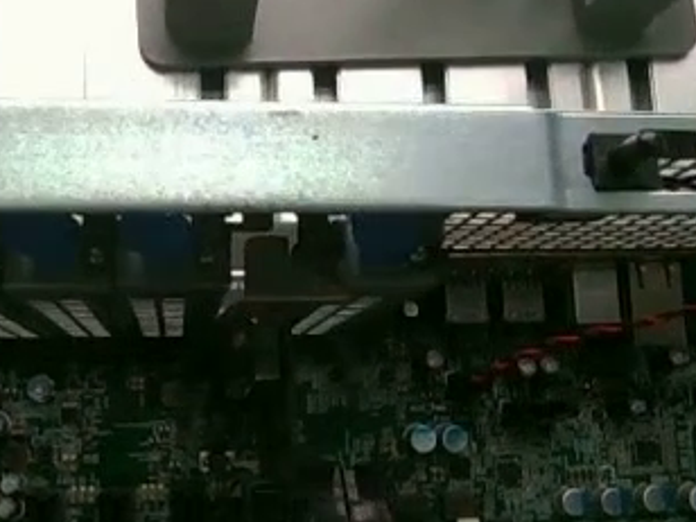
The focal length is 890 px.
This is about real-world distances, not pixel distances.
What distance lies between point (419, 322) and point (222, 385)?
2.52 inches

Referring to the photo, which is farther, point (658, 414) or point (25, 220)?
point (658, 414)

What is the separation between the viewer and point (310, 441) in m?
0.272

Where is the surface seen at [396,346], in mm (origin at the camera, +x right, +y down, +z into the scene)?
(15, 27, 281)

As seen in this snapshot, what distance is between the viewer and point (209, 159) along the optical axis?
5.03 inches

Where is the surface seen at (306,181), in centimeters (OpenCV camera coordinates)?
(-0.6, -1.2, 13.0)

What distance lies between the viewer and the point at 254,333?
27.1 centimetres

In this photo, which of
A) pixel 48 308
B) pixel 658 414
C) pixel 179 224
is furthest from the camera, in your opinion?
pixel 658 414

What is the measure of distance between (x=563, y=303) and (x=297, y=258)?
5.27 inches

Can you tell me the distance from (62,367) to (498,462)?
136 mm

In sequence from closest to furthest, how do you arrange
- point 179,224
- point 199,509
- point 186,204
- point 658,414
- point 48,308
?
point 186,204
point 179,224
point 48,308
point 199,509
point 658,414

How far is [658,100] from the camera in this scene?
13.43 inches

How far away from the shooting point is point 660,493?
11.06 inches

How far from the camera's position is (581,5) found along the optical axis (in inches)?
12.97

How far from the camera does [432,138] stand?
0.134 m

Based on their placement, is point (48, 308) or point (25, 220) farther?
point (48, 308)

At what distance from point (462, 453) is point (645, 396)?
6.4 centimetres

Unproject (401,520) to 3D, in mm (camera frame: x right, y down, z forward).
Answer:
(15, 77, 270)

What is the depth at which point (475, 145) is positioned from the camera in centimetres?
13.6

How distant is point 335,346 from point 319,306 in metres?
0.090

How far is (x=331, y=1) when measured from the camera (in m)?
0.319

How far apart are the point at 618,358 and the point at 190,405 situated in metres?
0.136

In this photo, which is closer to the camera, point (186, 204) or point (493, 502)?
point (186, 204)
